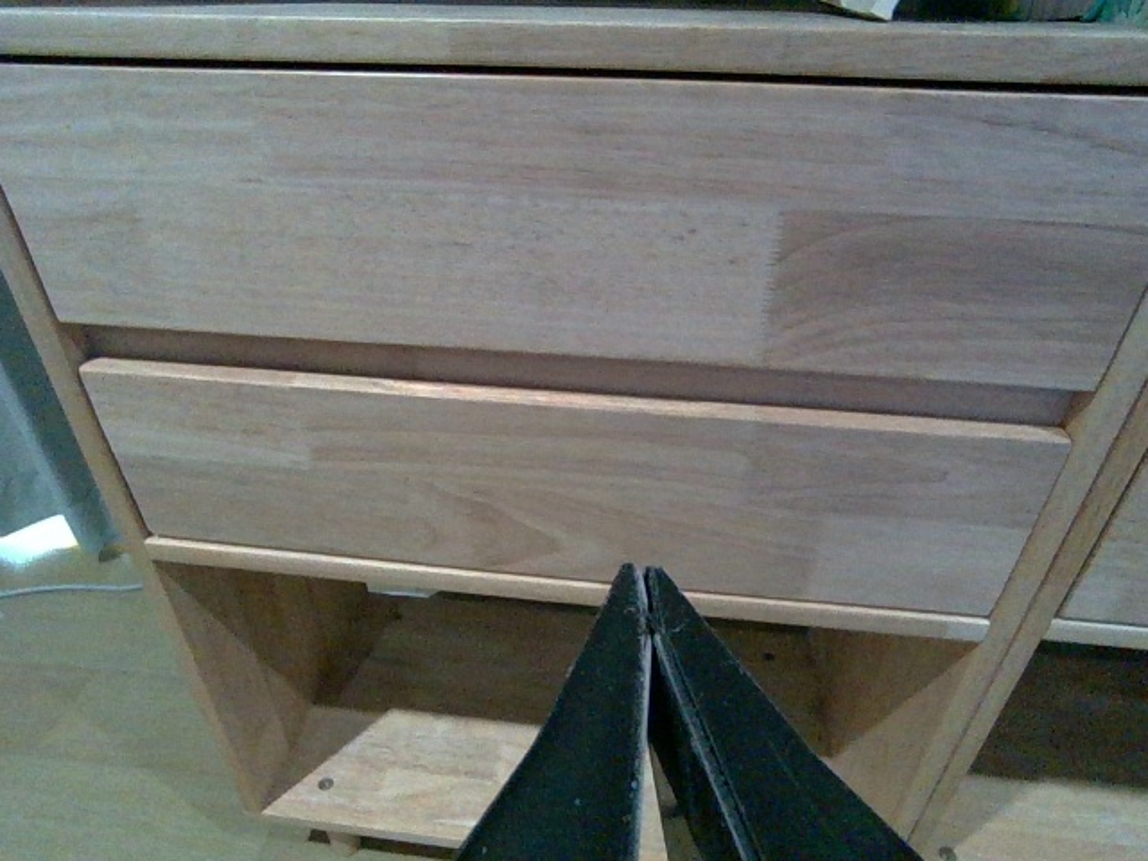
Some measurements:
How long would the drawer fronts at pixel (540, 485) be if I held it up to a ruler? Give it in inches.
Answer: Roughly 21.1 inches
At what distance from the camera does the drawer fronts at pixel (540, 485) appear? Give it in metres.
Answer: Roughly 0.409 metres
